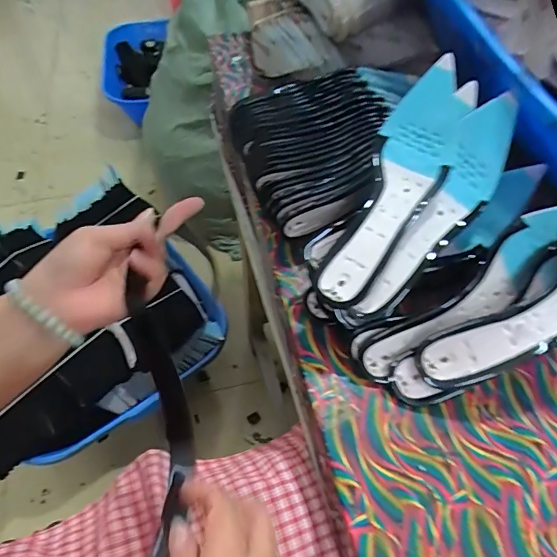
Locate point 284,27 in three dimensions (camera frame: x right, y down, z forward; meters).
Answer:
(0.009, -0.377, 0.650)

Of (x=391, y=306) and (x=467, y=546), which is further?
(x=391, y=306)

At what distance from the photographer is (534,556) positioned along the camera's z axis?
321 mm

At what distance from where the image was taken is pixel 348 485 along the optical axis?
34.4cm

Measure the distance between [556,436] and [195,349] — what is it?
0.754 meters

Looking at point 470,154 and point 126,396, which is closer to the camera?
point 470,154

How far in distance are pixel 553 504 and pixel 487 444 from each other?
0.060m

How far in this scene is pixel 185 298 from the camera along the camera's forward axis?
1018 mm

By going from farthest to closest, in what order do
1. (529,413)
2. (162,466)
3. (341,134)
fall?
1. (341,134)
2. (162,466)
3. (529,413)

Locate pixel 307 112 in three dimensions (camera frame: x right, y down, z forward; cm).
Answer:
(3.6, -20.7, 54.0)

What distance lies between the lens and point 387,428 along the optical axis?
14.58 inches

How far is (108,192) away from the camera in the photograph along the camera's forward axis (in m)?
1.189

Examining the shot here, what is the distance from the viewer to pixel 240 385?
1130mm

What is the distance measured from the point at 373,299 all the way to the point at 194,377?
84.5cm

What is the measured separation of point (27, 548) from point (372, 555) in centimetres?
29.0

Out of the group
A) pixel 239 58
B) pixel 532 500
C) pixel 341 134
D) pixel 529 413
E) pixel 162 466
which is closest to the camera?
pixel 532 500

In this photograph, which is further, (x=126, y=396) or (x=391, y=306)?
(x=126, y=396)

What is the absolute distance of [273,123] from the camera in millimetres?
535

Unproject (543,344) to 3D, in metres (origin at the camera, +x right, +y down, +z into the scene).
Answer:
(0.217, 0.054, 0.354)

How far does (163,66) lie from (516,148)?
4.414 feet

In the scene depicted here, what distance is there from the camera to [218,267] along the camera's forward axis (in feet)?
4.462

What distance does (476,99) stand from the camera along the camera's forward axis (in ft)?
1.420

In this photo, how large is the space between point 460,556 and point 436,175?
318 mm
